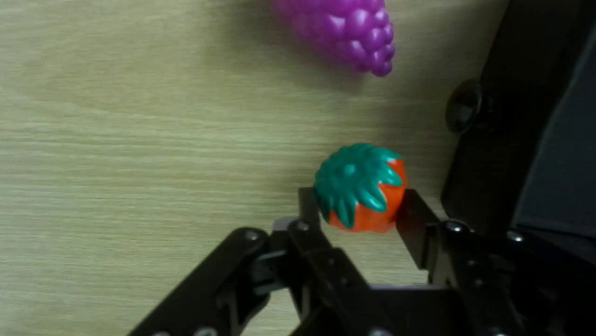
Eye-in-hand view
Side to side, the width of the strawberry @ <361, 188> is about 4.2 centimetres.
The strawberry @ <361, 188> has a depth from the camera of 15.1 centimetres.
